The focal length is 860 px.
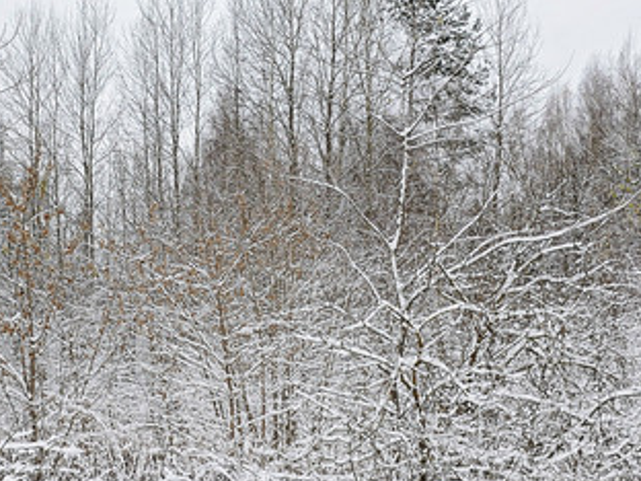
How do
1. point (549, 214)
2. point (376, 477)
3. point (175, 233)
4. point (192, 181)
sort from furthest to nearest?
point (192, 181)
point (175, 233)
point (549, 214)
point (376, 477)

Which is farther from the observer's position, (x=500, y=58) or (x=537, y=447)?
(x=500, y=58)

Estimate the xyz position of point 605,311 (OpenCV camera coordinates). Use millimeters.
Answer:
(3102, 753, 9805)

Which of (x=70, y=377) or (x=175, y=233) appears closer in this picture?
(x=70, y=377)

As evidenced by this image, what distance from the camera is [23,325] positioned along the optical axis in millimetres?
11275

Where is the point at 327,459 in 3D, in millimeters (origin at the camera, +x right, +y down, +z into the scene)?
(46, 2025, 8304)

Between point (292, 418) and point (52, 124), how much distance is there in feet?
64.9

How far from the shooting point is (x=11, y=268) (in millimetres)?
11811

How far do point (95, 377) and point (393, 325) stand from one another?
6.40 m

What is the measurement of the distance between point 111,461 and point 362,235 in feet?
18.3

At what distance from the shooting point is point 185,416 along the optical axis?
40.4ft

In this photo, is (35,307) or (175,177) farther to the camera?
(175,177)

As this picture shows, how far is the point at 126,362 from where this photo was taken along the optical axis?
13.8m

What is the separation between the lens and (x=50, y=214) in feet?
38.7

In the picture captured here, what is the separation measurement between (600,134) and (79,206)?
17.5 meters

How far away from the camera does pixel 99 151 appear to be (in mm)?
30023

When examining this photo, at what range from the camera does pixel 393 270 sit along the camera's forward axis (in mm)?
7451

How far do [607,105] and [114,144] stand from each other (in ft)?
70.8

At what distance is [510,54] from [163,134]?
13.3 metres

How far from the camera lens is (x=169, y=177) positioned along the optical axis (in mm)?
31422

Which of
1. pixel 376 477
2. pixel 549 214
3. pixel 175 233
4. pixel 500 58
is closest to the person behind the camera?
pixel 376 477

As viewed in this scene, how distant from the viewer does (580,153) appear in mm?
26432

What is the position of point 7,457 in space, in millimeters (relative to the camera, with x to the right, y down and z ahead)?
(-3697, 2527, 10199)
